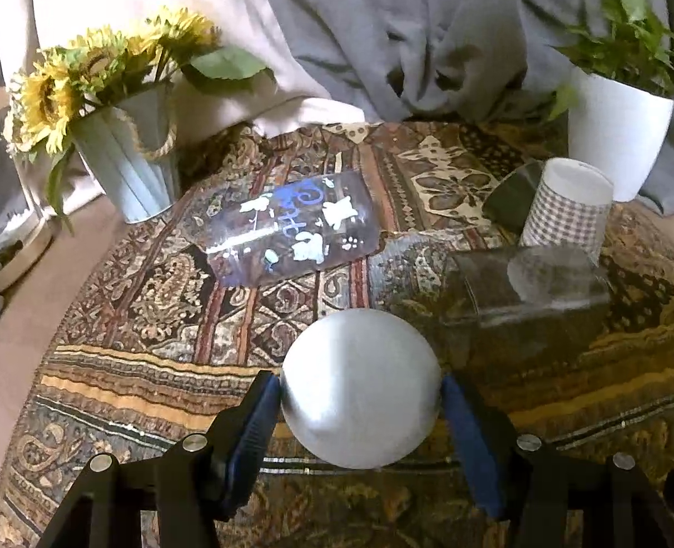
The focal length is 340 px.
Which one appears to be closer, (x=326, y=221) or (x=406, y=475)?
(x=406, y=475)

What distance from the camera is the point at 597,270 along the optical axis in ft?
0.494

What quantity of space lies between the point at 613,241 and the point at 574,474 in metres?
0.305

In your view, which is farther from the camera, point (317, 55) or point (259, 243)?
point (317, 55)

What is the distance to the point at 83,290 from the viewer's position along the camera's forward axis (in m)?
0.305

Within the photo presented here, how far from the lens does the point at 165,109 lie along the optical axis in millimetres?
341

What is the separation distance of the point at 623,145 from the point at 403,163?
278mm

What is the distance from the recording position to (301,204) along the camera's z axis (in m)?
0.229

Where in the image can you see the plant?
(626, 46)

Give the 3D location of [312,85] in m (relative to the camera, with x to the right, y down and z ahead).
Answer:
(-0.042, -0.287, 0.464)

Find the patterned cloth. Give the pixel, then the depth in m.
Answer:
[614,366], 0.163 m

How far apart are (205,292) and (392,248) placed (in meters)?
0.162

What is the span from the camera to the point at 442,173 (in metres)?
0.383

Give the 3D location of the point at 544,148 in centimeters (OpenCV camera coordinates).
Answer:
(29.5, -18.6, 40.2)

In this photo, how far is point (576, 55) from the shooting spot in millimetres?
238

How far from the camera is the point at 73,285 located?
31.8cm

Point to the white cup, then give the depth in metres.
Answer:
(360, 388), 0.107 metres

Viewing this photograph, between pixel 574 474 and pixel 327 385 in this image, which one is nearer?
pixel 574 474

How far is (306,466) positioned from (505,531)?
0.352 ft

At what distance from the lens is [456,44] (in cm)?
32.8
